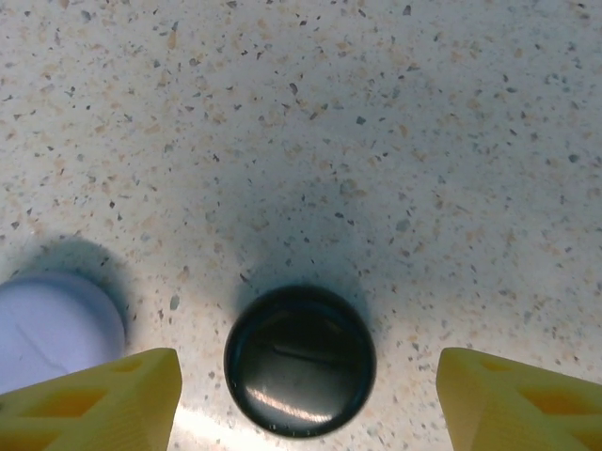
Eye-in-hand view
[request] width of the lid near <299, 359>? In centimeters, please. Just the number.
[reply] 4.7
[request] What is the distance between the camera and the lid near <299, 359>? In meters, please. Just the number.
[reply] 0.113
